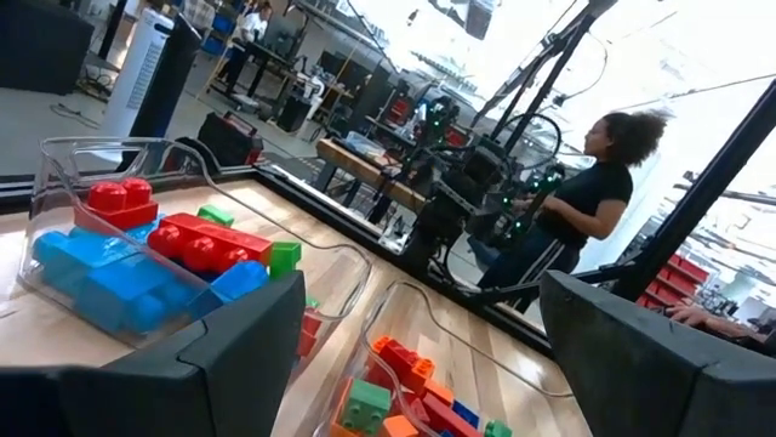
The gripper's remaining advance to be level with the blue block at x=246, y=277 is 16.7 cm.
From the hand's current position, the blue block at x=246, y=277 is to the left.
The gripper's remaining advance to be level with the red block at x=192, y=240 is 22.1 cm.
The lateral shift required before the jaws line up with the red block at x=192, y=240 is 18.6 cm left.
